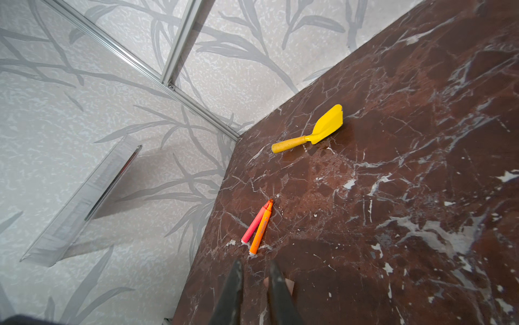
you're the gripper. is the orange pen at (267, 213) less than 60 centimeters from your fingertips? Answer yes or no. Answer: yes
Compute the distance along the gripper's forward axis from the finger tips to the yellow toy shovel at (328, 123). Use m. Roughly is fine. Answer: about 0.33 meters
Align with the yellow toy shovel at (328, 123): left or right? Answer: right
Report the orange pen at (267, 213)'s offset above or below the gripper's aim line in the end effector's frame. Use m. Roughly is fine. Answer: down: 0.20 meters
